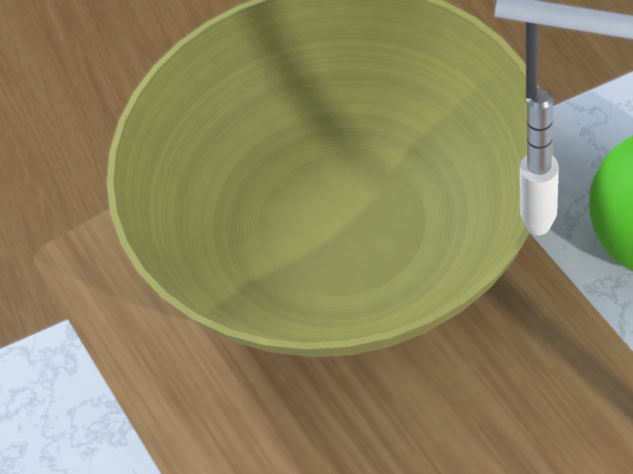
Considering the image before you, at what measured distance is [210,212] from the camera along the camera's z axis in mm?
685

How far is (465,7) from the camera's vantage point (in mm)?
1559

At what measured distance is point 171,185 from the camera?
0.677 m

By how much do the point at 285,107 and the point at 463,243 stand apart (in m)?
0.116

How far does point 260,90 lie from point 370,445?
18.7cm

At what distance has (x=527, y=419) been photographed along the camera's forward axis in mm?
621

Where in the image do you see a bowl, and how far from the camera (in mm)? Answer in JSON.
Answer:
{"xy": [324, 171], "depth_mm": 699}

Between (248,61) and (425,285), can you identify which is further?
(248,61)

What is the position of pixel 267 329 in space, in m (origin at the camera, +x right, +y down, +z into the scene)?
(-0.022, 0.041, 0.637)

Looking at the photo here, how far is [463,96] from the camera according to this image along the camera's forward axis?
0.682 meters

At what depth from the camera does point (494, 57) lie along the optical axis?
0.660 m

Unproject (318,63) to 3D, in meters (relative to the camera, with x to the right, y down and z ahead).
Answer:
(0.001, -0.085, 0.705)

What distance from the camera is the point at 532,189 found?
378mm

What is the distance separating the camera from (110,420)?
64.6 cm

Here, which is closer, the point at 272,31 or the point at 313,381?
the point at 313,381

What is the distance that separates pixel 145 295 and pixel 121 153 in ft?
0.232

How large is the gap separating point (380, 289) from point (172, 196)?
4.19 inches
